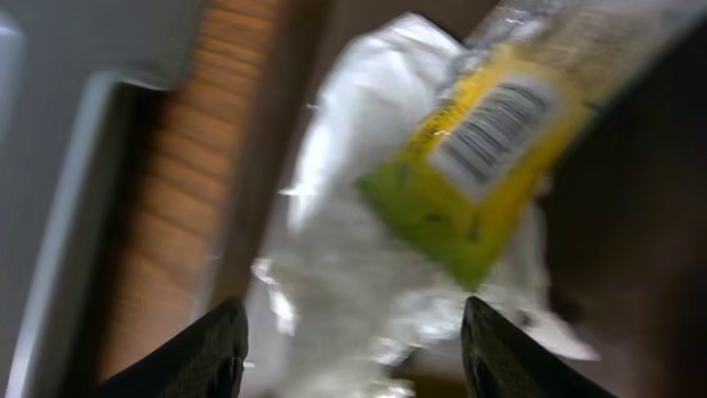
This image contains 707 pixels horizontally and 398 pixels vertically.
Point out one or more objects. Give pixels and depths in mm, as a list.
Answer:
- yellow-green snack wrapper (475, 144): 94 mm

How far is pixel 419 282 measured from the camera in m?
0.106

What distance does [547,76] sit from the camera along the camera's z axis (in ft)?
0.305

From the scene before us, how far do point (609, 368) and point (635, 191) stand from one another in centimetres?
5.9

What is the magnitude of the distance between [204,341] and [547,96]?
0.099 m

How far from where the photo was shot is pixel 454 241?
98 millimetres

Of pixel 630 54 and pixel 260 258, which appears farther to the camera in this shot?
pixel 260 258

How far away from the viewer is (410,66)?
11.7 cm

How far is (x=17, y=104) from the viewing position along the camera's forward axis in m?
0.149

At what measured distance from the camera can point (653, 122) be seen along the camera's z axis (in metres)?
0.113

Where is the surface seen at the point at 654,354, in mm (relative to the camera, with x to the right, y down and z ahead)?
(98, 51, 115)

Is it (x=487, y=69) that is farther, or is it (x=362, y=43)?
(x=362, y=43)

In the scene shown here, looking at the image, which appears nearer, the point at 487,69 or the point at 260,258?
the point at 487,69

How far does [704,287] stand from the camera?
112 mm

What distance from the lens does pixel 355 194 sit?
0.359 ft

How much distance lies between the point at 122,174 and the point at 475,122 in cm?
14.1

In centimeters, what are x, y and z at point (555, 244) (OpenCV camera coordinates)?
(6.9, 1.6, 11.9)

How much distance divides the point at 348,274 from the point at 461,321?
0.037 m
